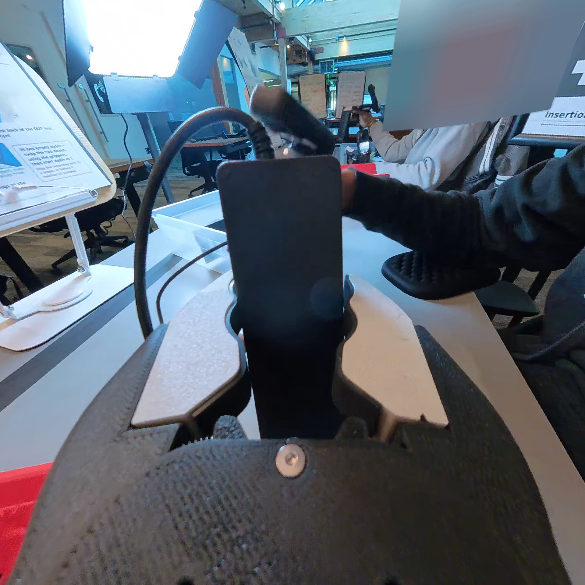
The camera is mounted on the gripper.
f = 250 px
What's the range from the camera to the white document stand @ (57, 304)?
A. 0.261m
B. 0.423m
B
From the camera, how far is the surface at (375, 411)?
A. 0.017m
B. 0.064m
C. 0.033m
B
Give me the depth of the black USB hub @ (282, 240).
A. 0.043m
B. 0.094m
B
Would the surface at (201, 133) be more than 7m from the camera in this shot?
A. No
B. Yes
A
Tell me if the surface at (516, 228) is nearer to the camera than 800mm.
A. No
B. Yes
B
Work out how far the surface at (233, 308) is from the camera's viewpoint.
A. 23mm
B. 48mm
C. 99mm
C
